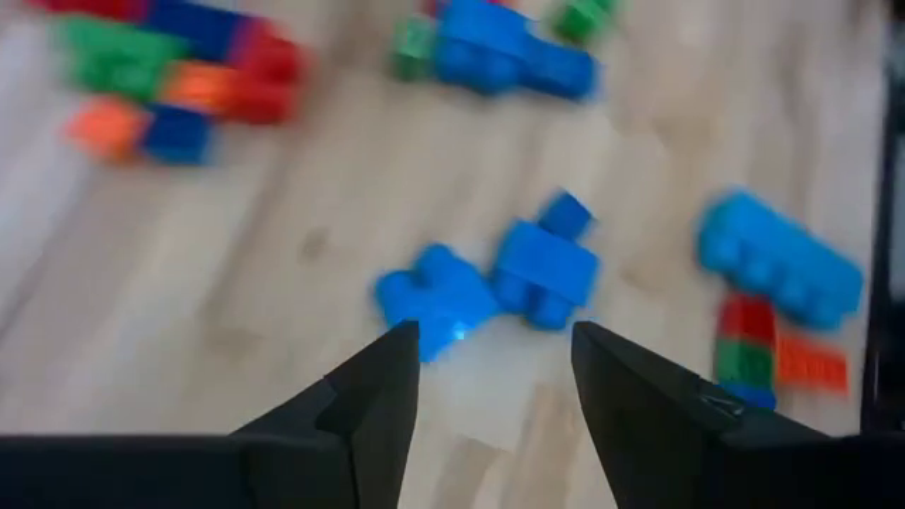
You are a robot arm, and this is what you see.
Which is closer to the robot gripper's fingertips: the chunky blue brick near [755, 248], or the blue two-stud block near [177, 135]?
blue two-stud block
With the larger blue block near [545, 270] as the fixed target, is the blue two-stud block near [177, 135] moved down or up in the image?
down
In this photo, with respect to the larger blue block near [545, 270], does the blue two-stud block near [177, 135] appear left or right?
left
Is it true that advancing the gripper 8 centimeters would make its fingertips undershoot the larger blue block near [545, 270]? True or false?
True
